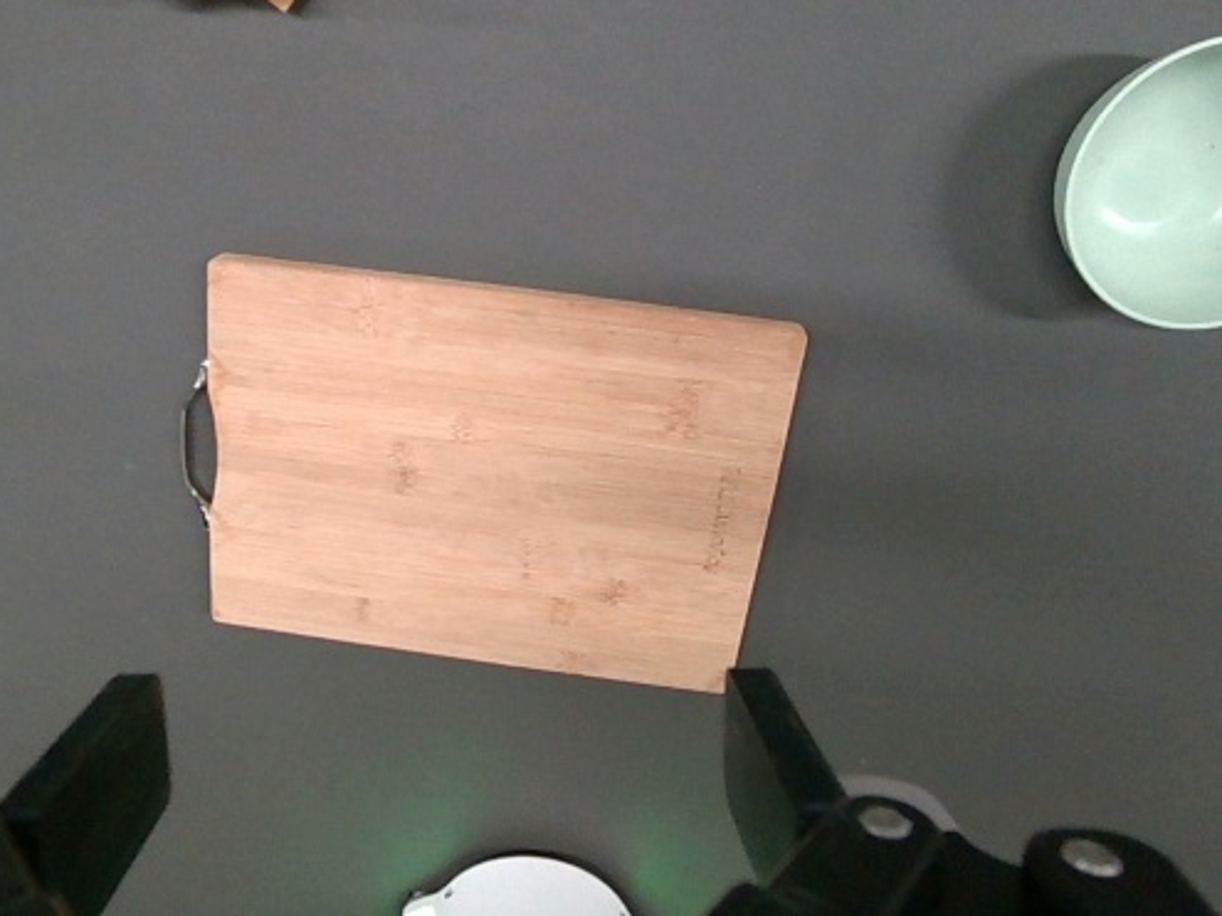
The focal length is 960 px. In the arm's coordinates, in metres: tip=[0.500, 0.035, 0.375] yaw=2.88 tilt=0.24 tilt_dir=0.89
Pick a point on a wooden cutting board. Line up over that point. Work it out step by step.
Wooden cutting board: pixel (482, 472)
Spot straight below the gripper: (558, 272)
Gap right in the picture ≈ -0.045 m
Gap up in the picture ≈ -0.115 m
Picture right, in the arm's axes = (cos(yaw), sin(yaw)) = (cos(2.88), sin(2.88)) = (-0.966, 0.259)
Picture up, in the arm's axes = (-sin(yaw), cos(yaw)) = (-0.259, -0.966)
Move = gap right × picture right + gap up × picture up = -0.045 × (-0.966, 0.259) + (-0.115) × (-0.259, -0.966) = (0.073, 0.099) m
New position = tip + move = (0.500, 0.035) + (0.073, 0.099) = (0.573, 0.134) m
Distance to move = √(0.073² + 0.099²) = 0.123 m
Lined up before the move (within 0.02 m)? 0.123 ≥ 0.02, so no
